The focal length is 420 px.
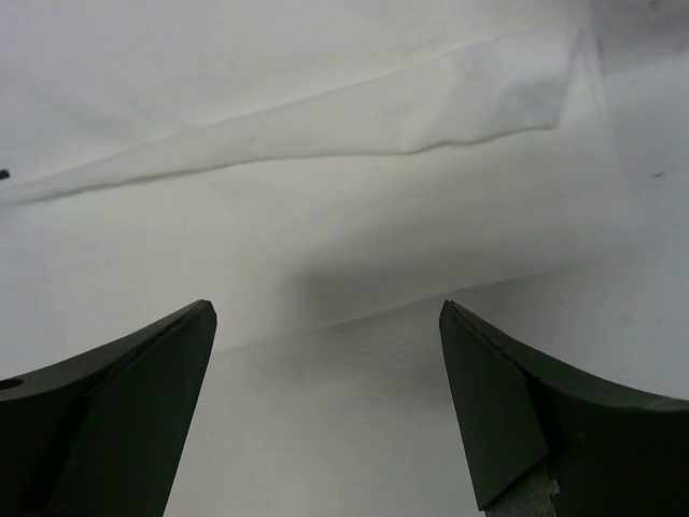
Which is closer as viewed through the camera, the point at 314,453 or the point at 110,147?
the point at 110,147

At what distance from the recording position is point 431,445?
230mm

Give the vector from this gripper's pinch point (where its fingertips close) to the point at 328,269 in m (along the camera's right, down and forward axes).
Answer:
(-0.002, -0.014, 0.062)

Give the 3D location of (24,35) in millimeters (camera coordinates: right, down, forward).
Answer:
(-156, -112, 203)

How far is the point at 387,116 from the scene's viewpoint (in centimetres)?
18.7

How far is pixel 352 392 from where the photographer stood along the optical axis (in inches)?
8.99

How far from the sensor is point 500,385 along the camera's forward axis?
94 millimetres

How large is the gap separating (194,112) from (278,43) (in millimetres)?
51

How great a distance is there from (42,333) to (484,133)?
27.0cm

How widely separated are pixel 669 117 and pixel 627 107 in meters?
0.017

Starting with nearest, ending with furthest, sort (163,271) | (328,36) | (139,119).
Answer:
(328,36)
(139,119)
(163,271)

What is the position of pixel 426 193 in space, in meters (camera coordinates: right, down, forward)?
(0.038, -0.033, 0.194)

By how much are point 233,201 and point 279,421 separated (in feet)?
0.415

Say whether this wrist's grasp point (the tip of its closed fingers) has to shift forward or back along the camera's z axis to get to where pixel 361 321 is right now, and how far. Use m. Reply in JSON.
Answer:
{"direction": "forward", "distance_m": 0.067}

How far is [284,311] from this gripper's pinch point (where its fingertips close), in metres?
0.077

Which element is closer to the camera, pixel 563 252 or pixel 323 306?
pixel 563 252

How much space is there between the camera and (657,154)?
0.175m

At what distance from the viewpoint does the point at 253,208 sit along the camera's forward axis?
20.8 centimetres

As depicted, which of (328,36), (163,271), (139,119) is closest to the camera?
(328,36)

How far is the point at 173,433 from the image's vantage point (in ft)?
0.375

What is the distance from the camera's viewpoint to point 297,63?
18.7 centimetres

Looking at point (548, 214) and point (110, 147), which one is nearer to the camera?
point (548, 214)

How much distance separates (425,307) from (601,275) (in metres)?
0.081

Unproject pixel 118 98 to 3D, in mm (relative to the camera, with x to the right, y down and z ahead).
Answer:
(-110, -81, 204)

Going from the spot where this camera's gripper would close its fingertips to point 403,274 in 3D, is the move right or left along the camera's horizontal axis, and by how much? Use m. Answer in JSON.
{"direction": "right", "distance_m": 0.035}

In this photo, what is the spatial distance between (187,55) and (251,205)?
0.074 meters

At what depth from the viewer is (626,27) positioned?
164 millimetres
